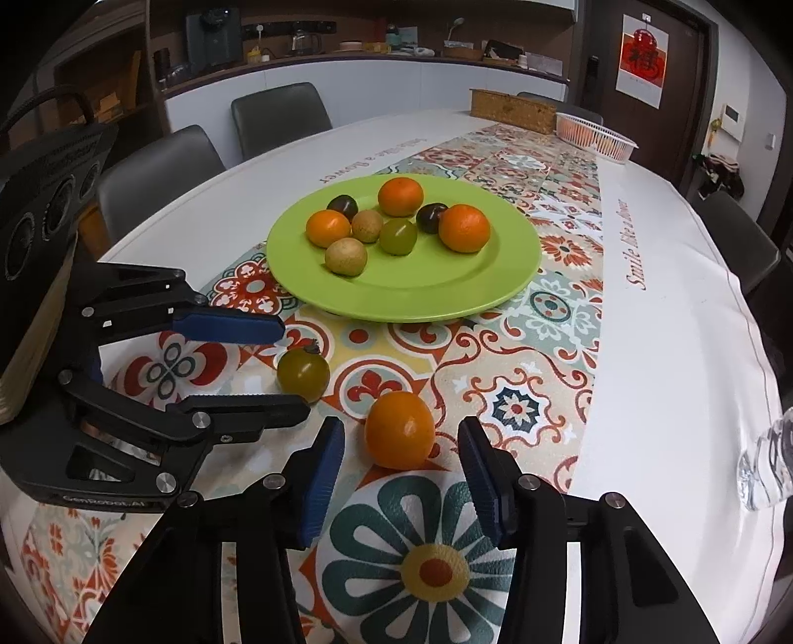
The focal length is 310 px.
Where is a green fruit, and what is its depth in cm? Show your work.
Position in the image: (397, 236)
Opposite edges: (380, 233), (416, 240)
Apparent size = √((416 - 380)² + (240 - 233)²) = 37 px
Real size ≈ 2.7 cm
Distance = focal length × real size / apparent size = 310 × 2.7 / 37 = 22.6 cm
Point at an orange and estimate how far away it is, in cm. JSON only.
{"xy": [400, 425], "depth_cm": 12.0}
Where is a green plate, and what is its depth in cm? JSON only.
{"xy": [427, 285], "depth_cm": 20.2}
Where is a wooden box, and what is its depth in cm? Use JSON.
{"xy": [494, 106], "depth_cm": 68.2}
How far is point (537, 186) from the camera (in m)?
0.354
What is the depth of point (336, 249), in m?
0.193
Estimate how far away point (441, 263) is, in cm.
21.9
